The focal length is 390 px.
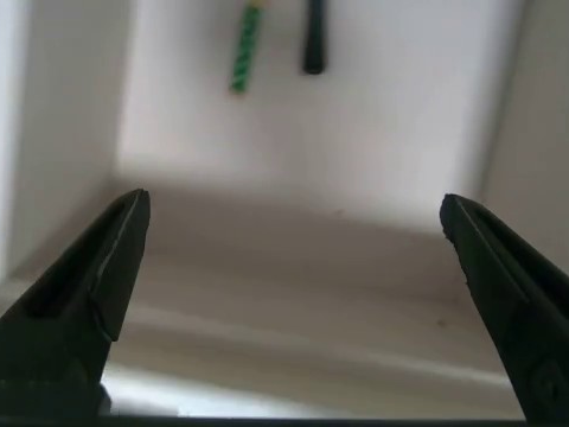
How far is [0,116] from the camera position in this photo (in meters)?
0.231

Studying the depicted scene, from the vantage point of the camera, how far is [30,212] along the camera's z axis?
0.838 feet

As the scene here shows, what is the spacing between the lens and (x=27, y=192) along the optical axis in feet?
0.827

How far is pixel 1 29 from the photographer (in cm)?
22.1

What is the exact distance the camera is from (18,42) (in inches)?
8.84
